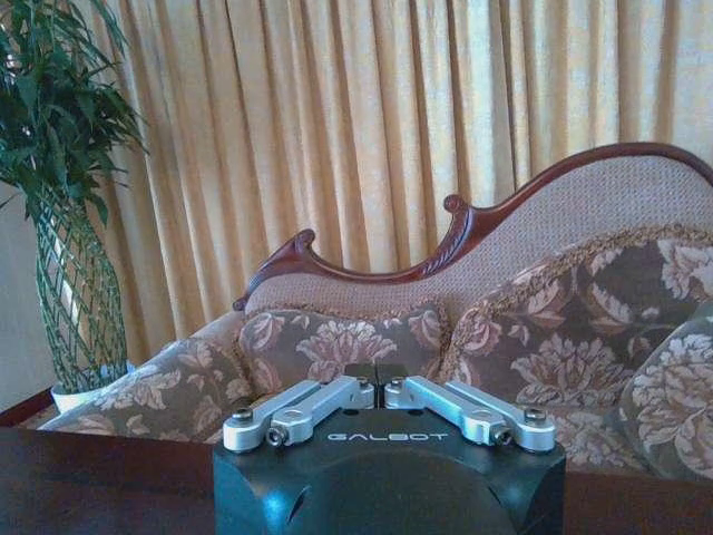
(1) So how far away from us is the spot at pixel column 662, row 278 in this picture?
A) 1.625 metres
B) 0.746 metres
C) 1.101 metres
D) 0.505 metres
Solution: C
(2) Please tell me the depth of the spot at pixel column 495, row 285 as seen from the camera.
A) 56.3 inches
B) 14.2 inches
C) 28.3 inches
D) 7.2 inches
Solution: A
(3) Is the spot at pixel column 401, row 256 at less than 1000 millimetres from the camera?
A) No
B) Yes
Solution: A
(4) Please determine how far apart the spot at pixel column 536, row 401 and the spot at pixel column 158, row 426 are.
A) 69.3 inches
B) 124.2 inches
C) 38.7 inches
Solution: C
